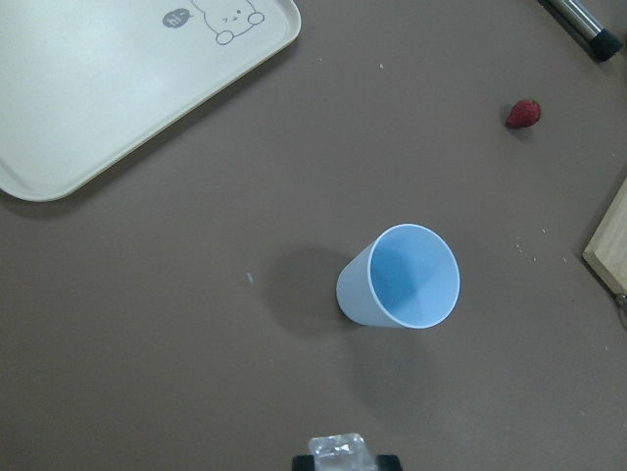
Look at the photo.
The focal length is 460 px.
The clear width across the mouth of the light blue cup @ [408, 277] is 7.3 centimetres.
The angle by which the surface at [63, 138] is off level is 0°.
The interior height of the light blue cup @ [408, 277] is 8.0 centimetres.
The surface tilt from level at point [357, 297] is 82°.
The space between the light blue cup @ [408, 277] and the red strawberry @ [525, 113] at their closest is 24.1 centimetres.
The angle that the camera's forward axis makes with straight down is 26°.
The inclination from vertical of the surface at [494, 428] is 90°.
